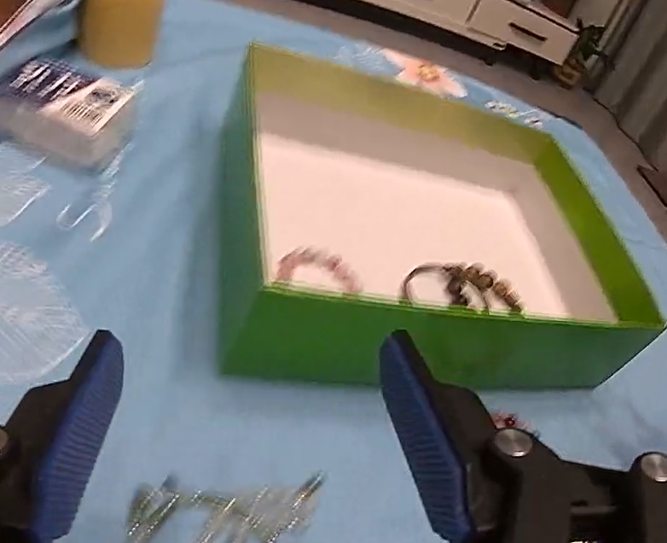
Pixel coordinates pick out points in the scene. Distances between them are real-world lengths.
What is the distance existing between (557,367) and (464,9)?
6.608 feet

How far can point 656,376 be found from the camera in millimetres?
391

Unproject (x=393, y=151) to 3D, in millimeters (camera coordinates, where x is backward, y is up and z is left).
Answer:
(-408, 94, -49)

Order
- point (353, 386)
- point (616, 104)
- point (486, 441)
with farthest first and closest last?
point (616, 104)
point (353, 386)
point (486, 441)

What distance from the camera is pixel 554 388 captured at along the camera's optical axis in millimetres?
329

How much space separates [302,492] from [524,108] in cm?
61.0

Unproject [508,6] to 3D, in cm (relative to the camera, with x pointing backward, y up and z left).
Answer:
(-194.6, 108.6, -79.0)

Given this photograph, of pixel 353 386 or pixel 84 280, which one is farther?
pixel 353 386

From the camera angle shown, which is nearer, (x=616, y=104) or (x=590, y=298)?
(x=590, y=298)

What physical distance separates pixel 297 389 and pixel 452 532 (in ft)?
0.608

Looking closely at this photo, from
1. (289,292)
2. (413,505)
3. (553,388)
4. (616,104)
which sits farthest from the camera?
(616,104)

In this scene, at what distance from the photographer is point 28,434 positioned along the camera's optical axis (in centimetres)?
7.5

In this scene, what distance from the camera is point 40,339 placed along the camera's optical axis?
0.697ft

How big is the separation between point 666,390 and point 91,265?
45.5 cm

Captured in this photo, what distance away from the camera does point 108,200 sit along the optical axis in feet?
0.921

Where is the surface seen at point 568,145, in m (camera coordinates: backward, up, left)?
(-0.643, 0.157, -0.322)

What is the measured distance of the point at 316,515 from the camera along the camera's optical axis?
218 millimetres

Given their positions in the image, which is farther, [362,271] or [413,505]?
[362,271]

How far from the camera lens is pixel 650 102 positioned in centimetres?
230.5

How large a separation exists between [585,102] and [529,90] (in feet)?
1.899

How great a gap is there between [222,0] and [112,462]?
1733 mm

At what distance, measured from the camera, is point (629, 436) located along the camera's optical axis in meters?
0.331

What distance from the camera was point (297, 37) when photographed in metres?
0.521
